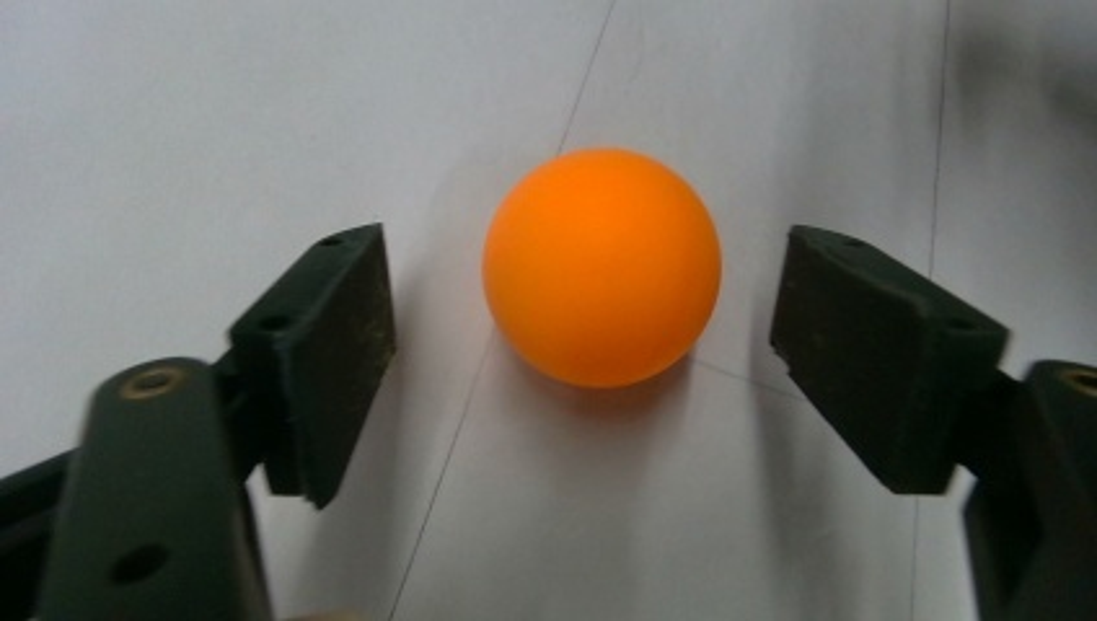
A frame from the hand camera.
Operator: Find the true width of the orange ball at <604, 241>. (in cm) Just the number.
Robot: 3.7
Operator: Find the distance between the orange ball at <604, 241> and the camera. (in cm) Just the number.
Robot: 7.9
